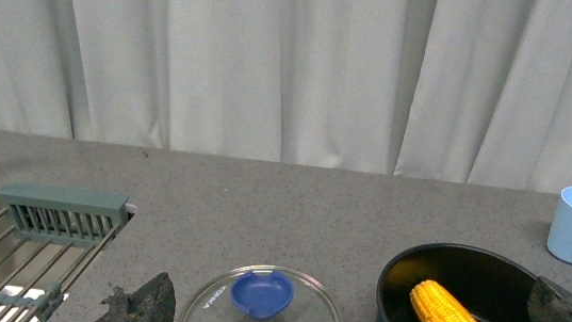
### what's the side-to-side gap from the fingers to the pot at [493, 287]
(in m)
0.180 metres right

### Determine if the end effector, advanced 0.65 metres along its pointing direction, would still be short of the pot at [493, 287].
no

